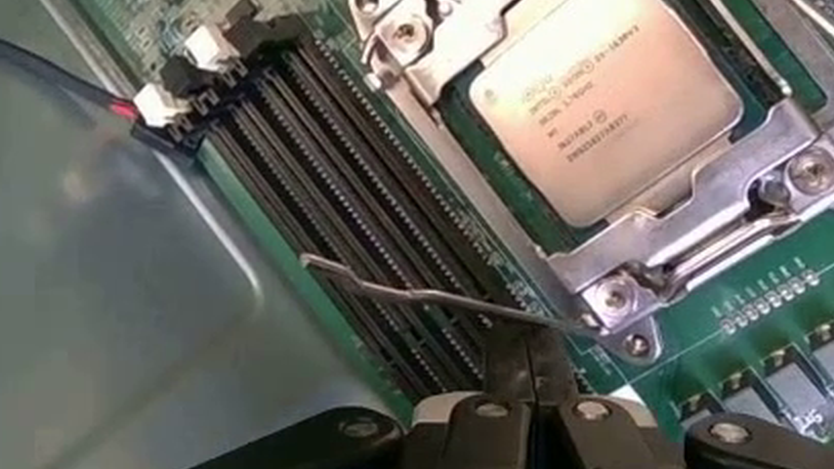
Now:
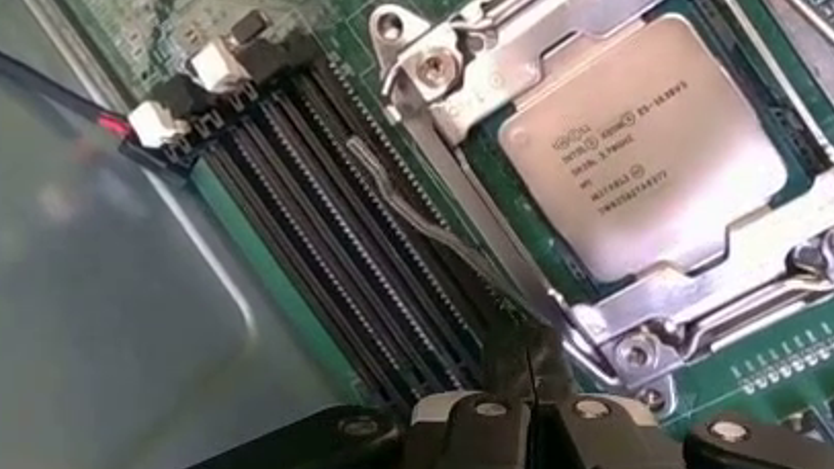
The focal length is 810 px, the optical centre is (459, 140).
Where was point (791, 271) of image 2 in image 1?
[758, 206]
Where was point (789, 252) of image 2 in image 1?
[753, 187]
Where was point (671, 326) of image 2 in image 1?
[647, 269]
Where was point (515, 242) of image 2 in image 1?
[494, 197]
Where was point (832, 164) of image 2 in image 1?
[785, 96]
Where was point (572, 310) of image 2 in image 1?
[552, 258]
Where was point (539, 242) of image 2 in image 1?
[518, 196]
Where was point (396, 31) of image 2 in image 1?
[373, 5]
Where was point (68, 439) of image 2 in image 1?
[78, 382]
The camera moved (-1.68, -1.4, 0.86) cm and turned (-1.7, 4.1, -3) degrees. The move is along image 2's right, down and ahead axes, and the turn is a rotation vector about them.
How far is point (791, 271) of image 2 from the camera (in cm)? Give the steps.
Match in image 1: (758, 206)
Lens distortion: small
Without the rotation = (758, 206) rotated by (1.7, -4.1, 3) degrees = (690, 194)
Parallax in x = 690 - 791 = -101 px
Pixels from centre = 690 - 459 = 231 px
Depth = (focal length × move right - pixels from centre × move ahead) / parallax = (810 × (-1.68) - 231 × 0.86) / (-101) = (-1360.8 - 198.66) / (-101) = -1559.46 / (-101) = 15.4 cm
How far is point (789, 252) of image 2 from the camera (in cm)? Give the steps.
Match in image 1: (753, 187)
Lens distortion: small
Without the rotation = (753, 187) rotated by (1.7, -4.1, 3) degrees = (686, 176)
Parallax in x = 686 - 789 = -103 px
Pixels from centre = 686 - 459 = 227 px
Depth = (focal length × move right - pixels from centre × move ahead) / parallax = (810 × (-1.68) - 227 × 0.86) / (-103) = (-1360.8 - 195.22) / (-103) = -1556.02 / (-103) = 15.1 cm
